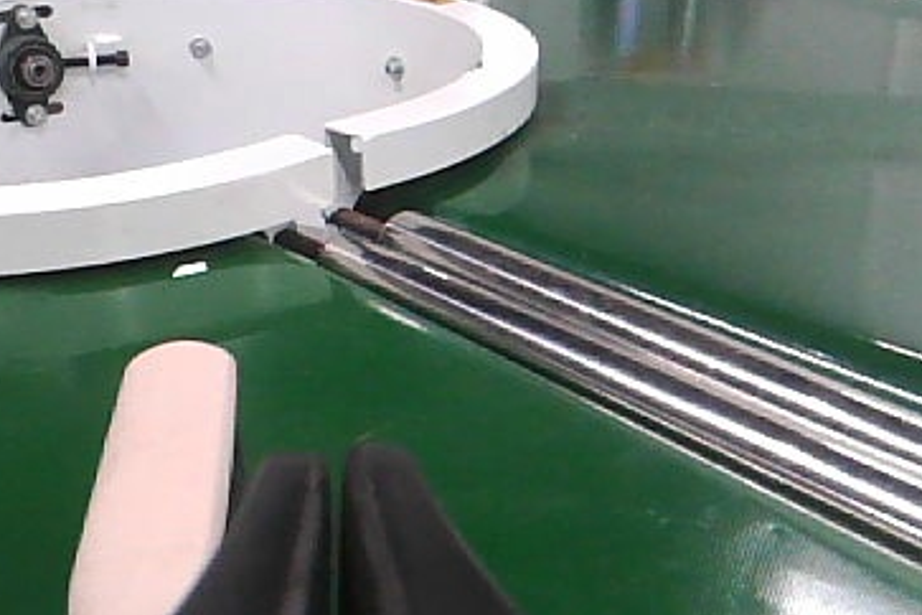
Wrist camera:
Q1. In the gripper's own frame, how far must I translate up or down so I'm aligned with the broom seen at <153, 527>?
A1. Down 0.119m

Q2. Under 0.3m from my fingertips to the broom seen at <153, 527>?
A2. Yes

